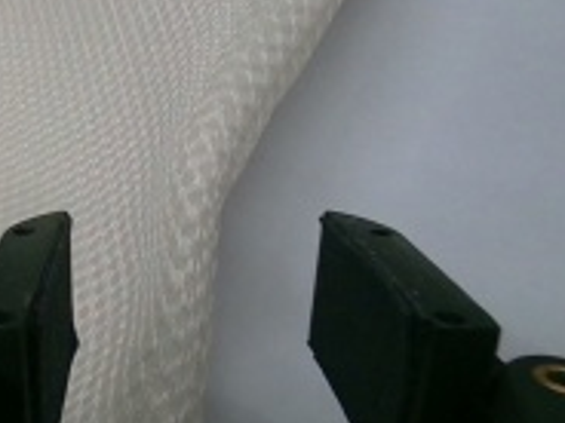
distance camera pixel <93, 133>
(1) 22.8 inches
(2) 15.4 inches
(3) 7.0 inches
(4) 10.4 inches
(3) 7.0 inches
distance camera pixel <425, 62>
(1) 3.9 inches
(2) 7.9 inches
(2) 7.9 inches
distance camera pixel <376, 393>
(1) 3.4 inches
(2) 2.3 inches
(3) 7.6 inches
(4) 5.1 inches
(1) 3.4 inches
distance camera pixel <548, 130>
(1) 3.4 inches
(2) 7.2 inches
(2) 7.2 inches
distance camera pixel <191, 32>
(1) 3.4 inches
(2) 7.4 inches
(2) 7.4 inches
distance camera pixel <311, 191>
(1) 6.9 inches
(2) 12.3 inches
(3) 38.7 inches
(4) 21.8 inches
(1) 6.9 inches
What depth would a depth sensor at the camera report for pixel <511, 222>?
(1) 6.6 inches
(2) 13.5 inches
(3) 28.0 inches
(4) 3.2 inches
(1) 6.6 inches
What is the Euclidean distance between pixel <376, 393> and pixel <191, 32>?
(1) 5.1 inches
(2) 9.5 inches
(1) 5.1 inches
